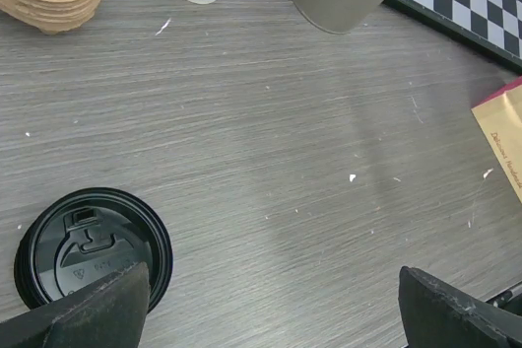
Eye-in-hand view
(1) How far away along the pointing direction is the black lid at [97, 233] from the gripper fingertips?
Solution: 0.092 m
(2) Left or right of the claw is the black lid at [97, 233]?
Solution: left
